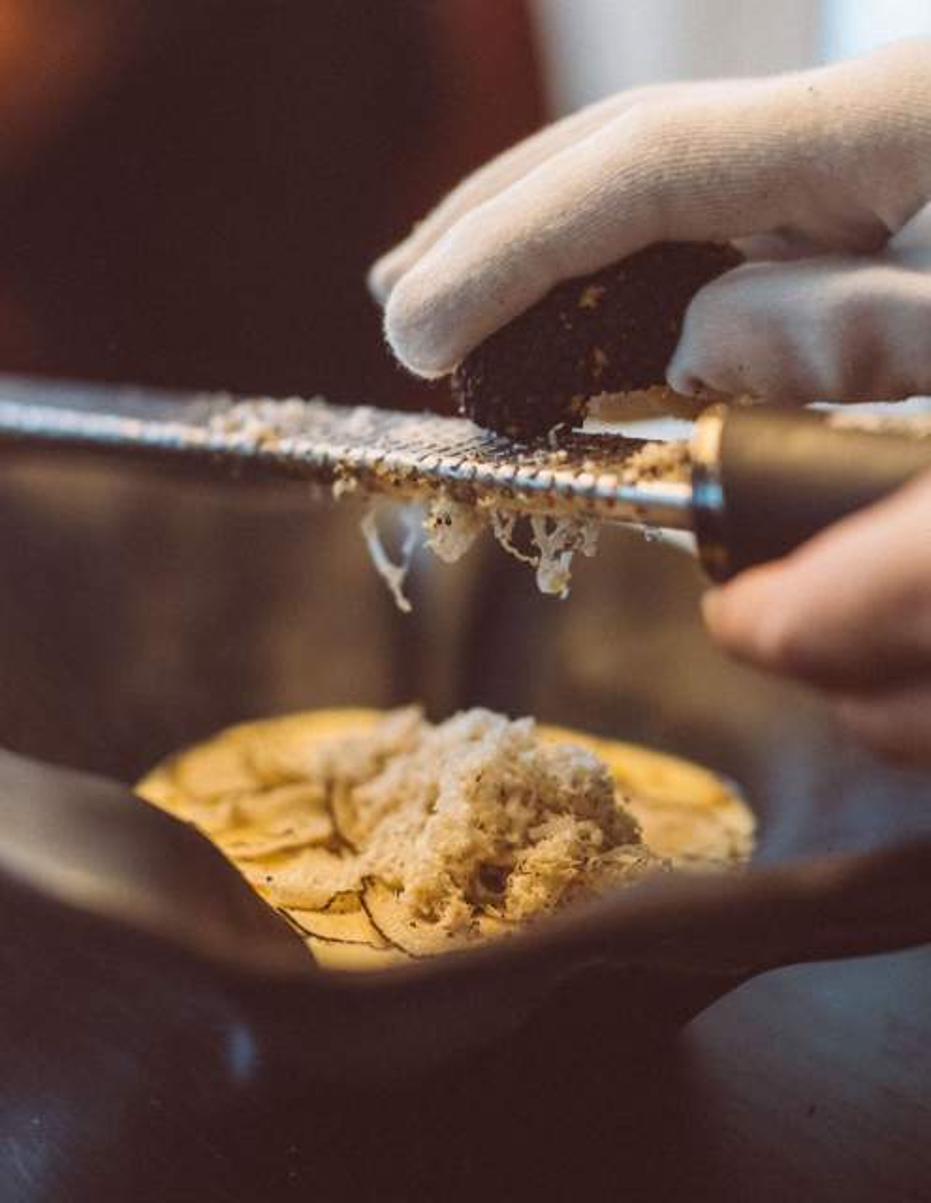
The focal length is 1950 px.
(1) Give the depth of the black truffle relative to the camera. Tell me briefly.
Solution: The camera is 283 mm from the black truffle.
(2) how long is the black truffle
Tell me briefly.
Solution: I'd guess 46 mm.
